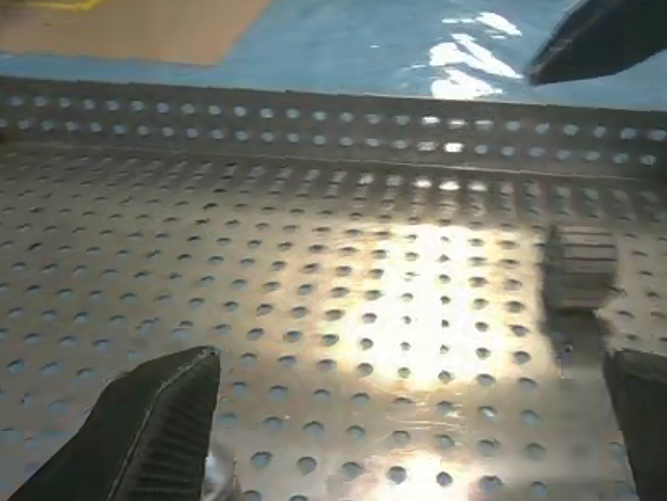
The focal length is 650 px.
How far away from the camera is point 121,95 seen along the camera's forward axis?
14.45 inches

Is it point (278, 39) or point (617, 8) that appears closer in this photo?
point (617, 8)

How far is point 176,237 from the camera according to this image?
0.983 feet

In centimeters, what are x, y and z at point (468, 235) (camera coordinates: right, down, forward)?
(6.3, -0.6, 29.5)

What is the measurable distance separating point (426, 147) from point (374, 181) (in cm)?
4.0

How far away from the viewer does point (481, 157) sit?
0.35 meters

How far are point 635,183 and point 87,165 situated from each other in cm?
29.2

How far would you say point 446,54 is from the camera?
0.46 metres

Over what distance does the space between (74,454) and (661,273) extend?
0.861 ft

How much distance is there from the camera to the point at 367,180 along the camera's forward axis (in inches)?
13.18

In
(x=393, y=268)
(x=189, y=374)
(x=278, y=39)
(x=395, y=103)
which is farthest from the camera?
(x=278, y=39)

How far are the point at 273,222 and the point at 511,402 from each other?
14.5cm

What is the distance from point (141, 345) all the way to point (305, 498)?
0.09 m

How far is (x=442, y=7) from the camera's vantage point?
552mm

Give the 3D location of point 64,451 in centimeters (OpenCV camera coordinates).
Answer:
(-3.0, 2.2, 6.9)

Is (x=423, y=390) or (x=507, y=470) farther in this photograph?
(x=423, y=390)

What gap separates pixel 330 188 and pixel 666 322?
0.550 ft

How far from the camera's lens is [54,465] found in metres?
0.07

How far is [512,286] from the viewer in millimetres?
265

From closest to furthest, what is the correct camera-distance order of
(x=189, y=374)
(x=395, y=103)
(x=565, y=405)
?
1. (x=189, y=374)
2. (x=565, y=405)
3. (x=395, y=103)

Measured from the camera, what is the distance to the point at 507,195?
321 millimetres

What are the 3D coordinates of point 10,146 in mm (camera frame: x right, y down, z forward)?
(-187, -60, 375)

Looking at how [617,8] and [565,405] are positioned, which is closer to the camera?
[617,8]
